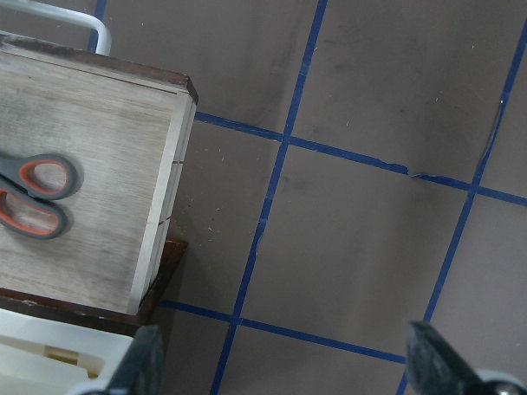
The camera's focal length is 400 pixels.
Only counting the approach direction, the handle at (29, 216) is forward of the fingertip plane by 20.4 centimetres.
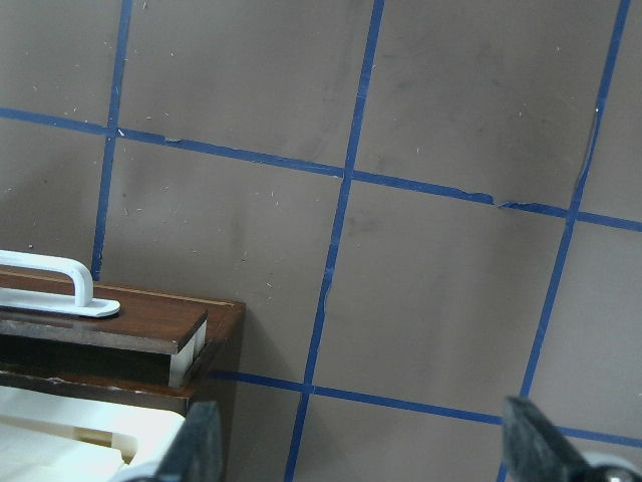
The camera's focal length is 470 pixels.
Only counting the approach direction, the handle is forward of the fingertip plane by 19.5 centimetres.
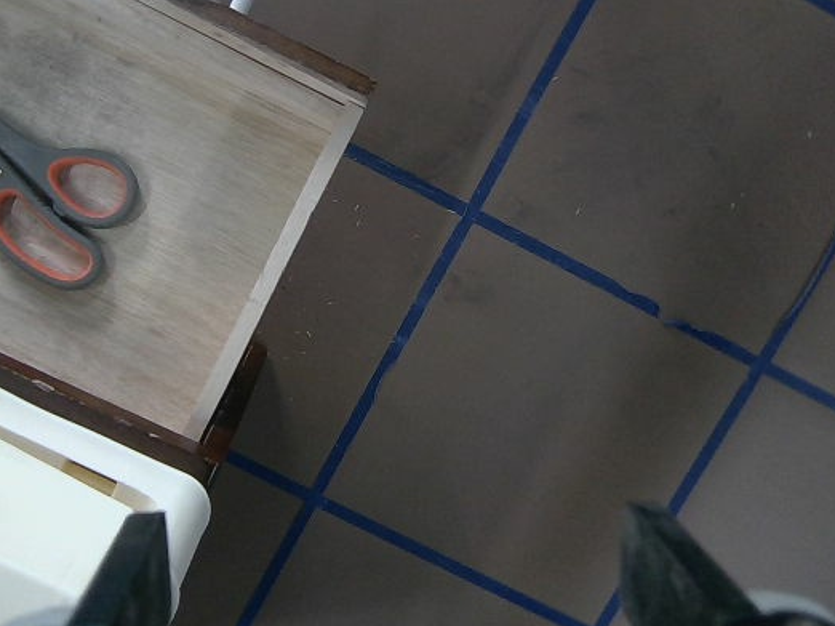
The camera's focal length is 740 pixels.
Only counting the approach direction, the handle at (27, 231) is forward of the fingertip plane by 24.4 centimetres.
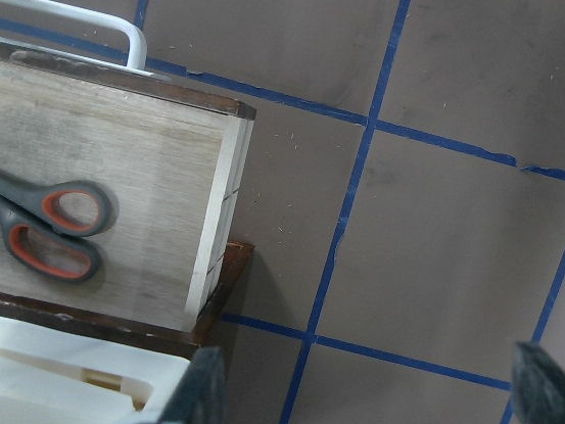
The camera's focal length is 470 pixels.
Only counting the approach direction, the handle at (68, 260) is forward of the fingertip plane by 19.3 centimetres.
